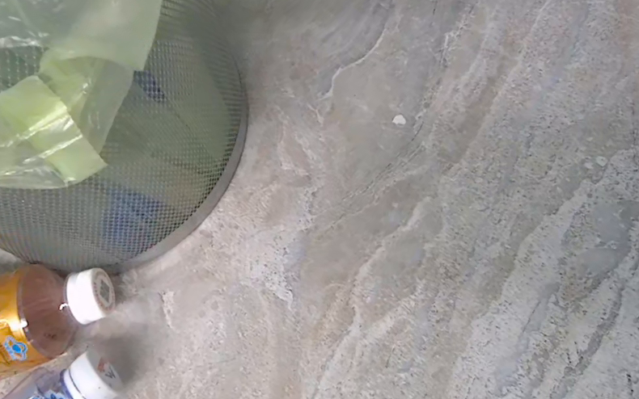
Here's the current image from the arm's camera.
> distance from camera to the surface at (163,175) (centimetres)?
It's 31.0cm away.
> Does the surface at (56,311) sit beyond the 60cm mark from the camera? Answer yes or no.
No.
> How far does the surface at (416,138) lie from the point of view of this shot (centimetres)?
I'd estimate 37.7cm.
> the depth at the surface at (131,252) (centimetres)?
It's roughly 34.2cm from the lens.
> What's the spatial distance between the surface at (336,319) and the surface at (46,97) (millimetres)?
207mm or so.
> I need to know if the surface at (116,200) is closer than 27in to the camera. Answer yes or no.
Yes.
